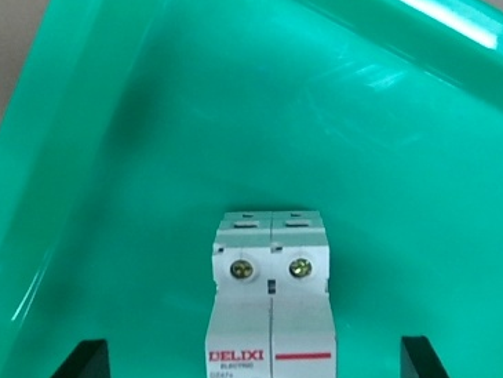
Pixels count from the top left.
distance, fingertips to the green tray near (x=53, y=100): 9.9 cm.
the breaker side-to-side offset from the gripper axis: Right by 0.6 cm.
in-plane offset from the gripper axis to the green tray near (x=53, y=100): Left by 6.2 cm; up by 7.7 cm.
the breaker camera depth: 14.3 cm.
